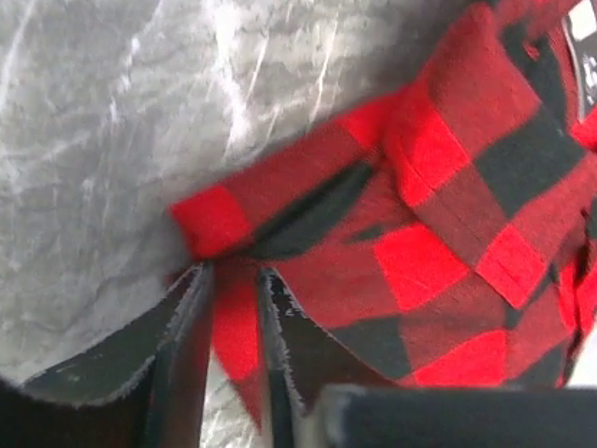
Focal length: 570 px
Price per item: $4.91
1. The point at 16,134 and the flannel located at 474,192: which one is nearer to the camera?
The point at 16,134.
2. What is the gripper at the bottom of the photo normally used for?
It is normally used for grasping and picking up objects.
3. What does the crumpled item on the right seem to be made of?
It seems to be made of soft woven fabric.
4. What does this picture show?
A gripper's dark fingers are at the edge of a red and black checked cloth lying on a grey, streaky surface.
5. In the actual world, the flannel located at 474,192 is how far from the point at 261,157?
Roughly 6.4 centimeters.
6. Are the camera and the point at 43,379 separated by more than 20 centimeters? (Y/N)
N.
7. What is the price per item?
The price per item is $4.91.
